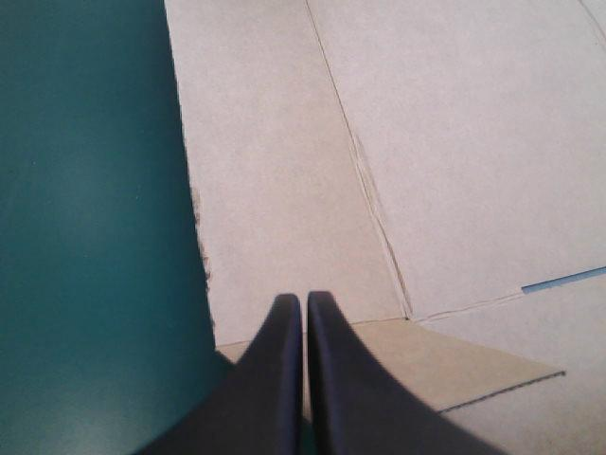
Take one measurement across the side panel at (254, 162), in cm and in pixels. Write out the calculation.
True span ≈ 9.5 cm
Edge pixels: (189, 173), (351, 147)
Apparent span = √((351 − 189)² + (173 − 147)²) = 164 px
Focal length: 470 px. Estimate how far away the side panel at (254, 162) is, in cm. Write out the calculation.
Distance from the camera = focal length × true span / apparent span = 470 × 9.5 / 164 = 27.2 cm
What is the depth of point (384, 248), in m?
0.25
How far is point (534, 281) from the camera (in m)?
0.24
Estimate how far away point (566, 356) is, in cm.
22.4
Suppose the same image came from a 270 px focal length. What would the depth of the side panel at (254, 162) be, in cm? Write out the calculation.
Distance from the camera = focal length × true span / apparent span = 270 × 9.5 / 164 = 15.6 cm
